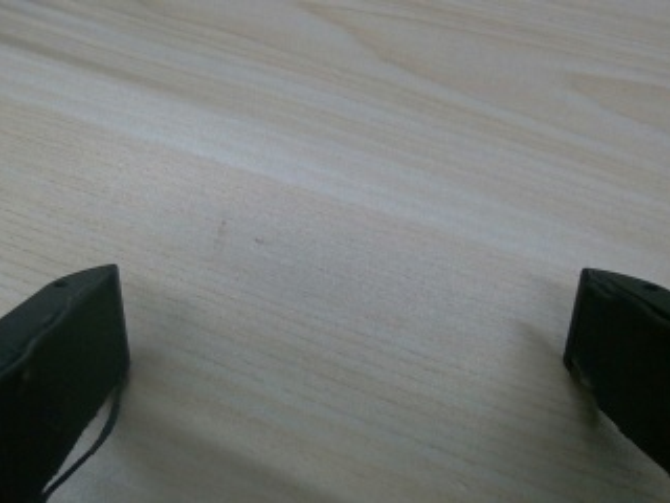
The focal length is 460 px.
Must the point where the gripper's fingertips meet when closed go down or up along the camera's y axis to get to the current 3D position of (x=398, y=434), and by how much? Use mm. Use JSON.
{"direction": "down", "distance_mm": 35}

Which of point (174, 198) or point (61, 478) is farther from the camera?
point (174, 198)

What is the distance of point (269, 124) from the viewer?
139mm

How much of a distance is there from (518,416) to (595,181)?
0.074m

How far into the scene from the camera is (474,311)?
117mm

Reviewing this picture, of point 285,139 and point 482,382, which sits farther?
point 285,139

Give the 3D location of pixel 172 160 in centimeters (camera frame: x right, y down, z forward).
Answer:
(-4.8, -2.7, 13.1)

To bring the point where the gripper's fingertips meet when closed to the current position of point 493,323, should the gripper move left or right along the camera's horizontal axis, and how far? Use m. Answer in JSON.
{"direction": "right", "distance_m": 0.038}

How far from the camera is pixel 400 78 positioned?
0.494 ft

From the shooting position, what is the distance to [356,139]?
0.138m

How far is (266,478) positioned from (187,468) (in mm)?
17

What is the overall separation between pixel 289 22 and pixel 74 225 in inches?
3.95

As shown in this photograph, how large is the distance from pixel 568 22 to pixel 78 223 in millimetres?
177

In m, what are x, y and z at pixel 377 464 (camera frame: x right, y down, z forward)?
(0.009, 0.046, 0.100)

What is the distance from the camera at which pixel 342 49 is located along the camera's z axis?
0.508 ft

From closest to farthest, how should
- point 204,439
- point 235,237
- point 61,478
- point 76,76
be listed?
1. point 61,478
2. point 204,439
3. point 235,237
4. point 76,76

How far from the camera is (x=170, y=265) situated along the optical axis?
0.117 meters

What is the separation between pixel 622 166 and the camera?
140mm

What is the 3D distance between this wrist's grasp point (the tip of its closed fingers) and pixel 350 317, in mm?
10

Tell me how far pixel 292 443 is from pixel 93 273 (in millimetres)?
56

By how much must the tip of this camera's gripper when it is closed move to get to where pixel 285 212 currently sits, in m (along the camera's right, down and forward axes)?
(-0.015, -0.017, 0.013)

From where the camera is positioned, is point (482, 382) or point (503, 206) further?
point (503, 206)

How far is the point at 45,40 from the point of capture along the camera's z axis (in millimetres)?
150

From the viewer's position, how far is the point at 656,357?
72mm

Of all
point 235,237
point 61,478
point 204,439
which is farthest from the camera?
point 235,237

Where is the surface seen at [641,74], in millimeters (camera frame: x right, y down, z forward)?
(102, -59, 157)

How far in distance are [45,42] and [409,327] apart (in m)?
0.153
